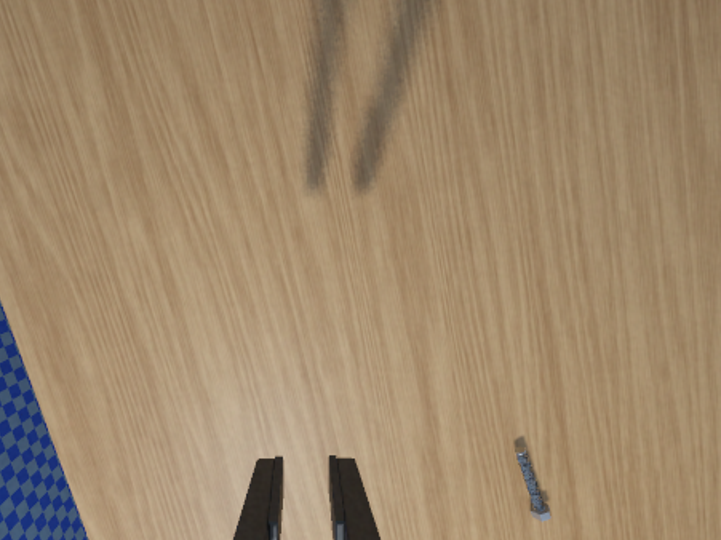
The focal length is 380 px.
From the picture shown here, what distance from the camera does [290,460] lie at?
210 mm

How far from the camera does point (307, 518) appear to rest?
217 millimetres

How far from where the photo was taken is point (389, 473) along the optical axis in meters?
0.22

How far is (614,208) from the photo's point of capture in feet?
0.72

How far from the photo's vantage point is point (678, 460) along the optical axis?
24.8 cm

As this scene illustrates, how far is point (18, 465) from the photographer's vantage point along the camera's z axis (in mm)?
404

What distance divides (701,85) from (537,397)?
0.577 feet

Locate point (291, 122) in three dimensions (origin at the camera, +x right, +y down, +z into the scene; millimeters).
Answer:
(-36, -73, 188)

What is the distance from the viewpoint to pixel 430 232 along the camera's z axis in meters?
0.21

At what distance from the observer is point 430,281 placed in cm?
21.0

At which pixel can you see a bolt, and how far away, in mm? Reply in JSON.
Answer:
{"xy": [533, 488], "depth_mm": 228}

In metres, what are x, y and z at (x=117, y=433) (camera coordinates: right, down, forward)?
(-0.138, 0.093, 0.192)
